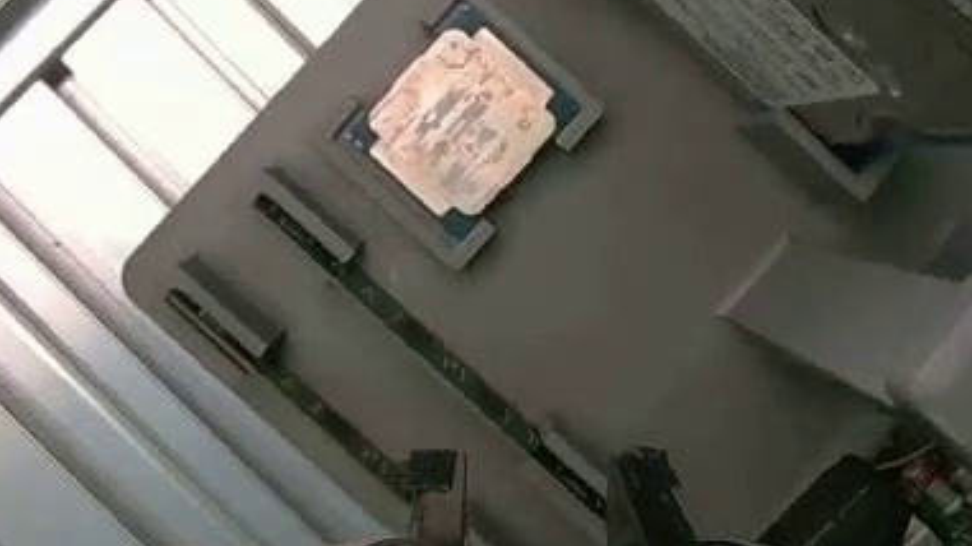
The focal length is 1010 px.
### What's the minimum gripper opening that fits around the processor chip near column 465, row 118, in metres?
The processor chip near column 465, row 118: about 0.049 m.

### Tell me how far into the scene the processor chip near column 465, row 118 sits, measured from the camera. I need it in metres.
It's 0.286 m away.

